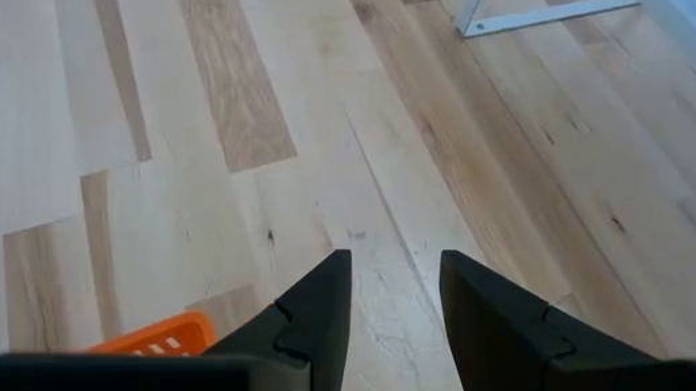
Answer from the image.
How far from the camera would you say the spot at pixel <108, 316> is? Use a full sentence.
=> By my estimate, the spot at pixel <108, 316> is 9.5 inches from the camera.
Which is at less depth: the spot at pixel <100, 143> or the spot at pixel <393, 364>? Use a full sentence.
=> Depth-wise, of the spot at pixel <100, 143> and the spot at pixel <393, 364>, the nearer is the spot at pixel <393, 364>.
What is the true 3D distance from the spot at pixel <100, 143> to the spot at pixel <108, 316>? Use a full sentence.
=> Taking depth into account, the spot at pixel <100, 143> and the spot at pixel <108, 316> are 4.5 inches apart.
